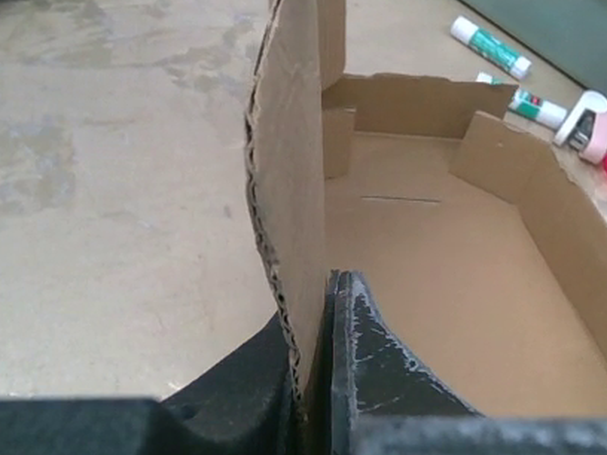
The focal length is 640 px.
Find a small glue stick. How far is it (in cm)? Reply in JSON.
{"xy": [478, 40], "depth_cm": 58.9}
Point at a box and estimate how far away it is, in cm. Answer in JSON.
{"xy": [448, 208], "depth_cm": 46.6}
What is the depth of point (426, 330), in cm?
38.3
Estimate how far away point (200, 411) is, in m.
0.08
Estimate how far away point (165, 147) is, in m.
0.45
